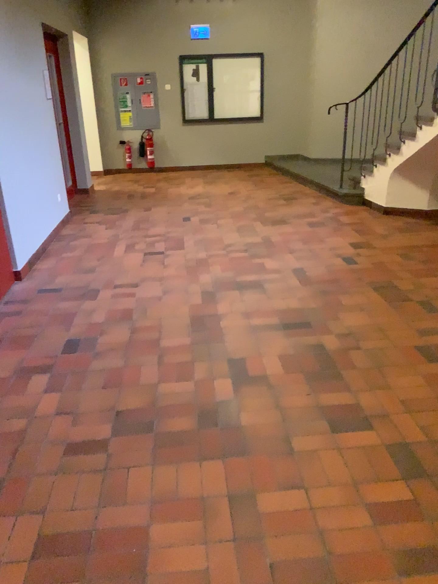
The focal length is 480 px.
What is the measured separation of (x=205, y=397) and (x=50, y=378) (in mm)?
897

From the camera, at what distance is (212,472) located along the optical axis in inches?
79.6

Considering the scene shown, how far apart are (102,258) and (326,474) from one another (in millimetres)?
3213

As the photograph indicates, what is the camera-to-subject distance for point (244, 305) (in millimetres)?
3533

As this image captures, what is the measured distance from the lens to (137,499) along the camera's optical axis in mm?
1898

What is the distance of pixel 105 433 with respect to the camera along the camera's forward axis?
89.4 inches

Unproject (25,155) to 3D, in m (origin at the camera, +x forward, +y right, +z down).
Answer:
(4.36, -1.74, -1.17)

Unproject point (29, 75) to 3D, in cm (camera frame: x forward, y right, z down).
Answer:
(468, -182, -203)

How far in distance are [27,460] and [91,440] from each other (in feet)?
0.92

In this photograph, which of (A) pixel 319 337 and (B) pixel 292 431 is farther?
(A) pixel 319 337

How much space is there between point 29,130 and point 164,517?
3956 mm

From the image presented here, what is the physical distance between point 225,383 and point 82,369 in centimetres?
84

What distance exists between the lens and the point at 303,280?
394cm

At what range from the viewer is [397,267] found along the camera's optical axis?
417cm

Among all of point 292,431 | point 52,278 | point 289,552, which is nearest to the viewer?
point 289,552

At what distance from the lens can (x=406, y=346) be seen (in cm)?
292

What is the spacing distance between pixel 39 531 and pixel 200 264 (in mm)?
2861

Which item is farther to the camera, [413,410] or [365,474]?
[413,410]

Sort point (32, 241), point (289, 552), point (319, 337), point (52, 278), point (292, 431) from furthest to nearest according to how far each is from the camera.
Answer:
point (32, 241), point (52, 278), point (319, 337), point (292, 431), point (289, 552)

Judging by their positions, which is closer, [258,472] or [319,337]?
[258,472]

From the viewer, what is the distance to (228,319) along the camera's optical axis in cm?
334

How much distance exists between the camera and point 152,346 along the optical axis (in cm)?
303

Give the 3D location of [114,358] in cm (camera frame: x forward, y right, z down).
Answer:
(291, -62, 44)
